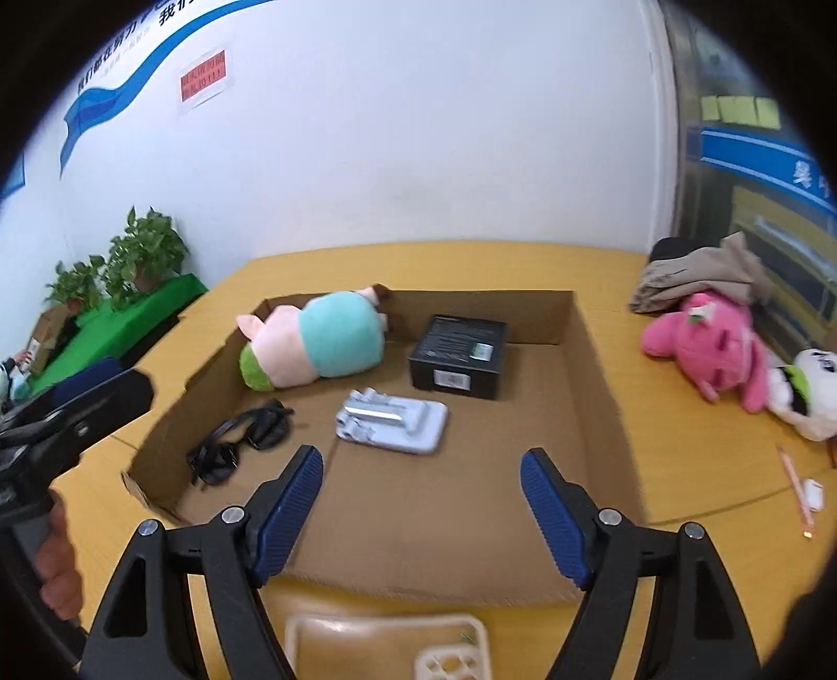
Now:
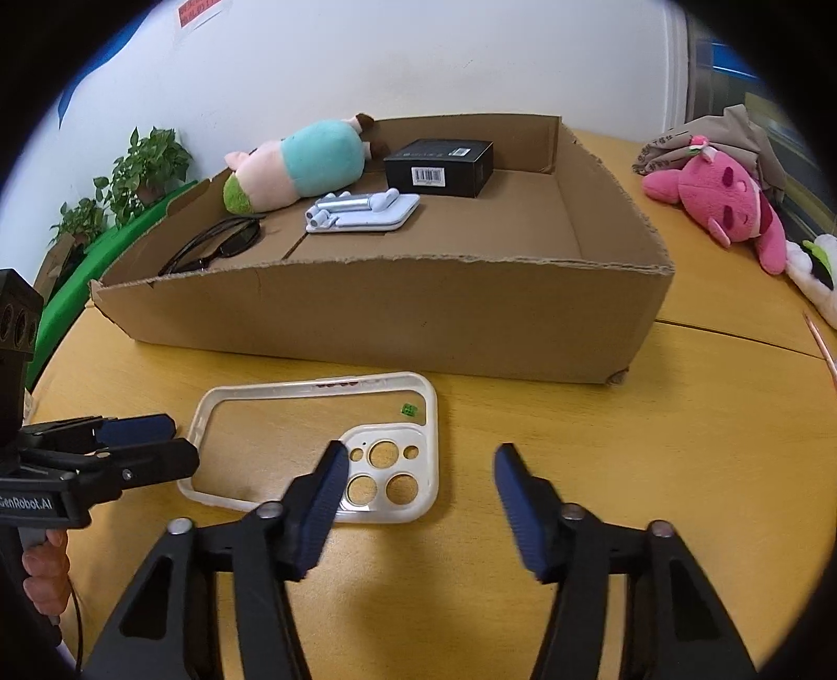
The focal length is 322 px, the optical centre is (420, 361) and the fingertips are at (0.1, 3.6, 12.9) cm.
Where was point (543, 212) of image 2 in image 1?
[556, 415]
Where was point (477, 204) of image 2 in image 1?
[498, 410]
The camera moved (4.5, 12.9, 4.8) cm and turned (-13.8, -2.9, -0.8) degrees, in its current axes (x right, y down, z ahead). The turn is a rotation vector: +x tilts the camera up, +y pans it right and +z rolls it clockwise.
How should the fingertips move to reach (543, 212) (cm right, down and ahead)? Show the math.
Match in image 1: (556, 415)
Lens distortion: too large to triangulate
Depth ≈ 27.6 cm
Right of the camera ≈ 12.0 cm
Down from the camera ≈ -14.7 cm
Offset = (right, down, depth) - fingertips = (12.0, -14.7, 27.6) - (0.1, 3.6, 12.9) = (11.9, -18.3, 14.7) cm
Between the fingers? no
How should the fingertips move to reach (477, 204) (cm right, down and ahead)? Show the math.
Match in image 1: (498, 410)
Lens distortion: too large to triangulate
Depth ≈ 29.2 cm
Right of the camera ≈ 5.7 cm
Down from the camera ≈ -15.8 cm
Offset = (right, down, depth) - fingertips = (5.7, -15.8, 29.2) - (0.1, 3.6, 12.9) = (5.6, -19.4, 16.3) cm
Between the fingers? no
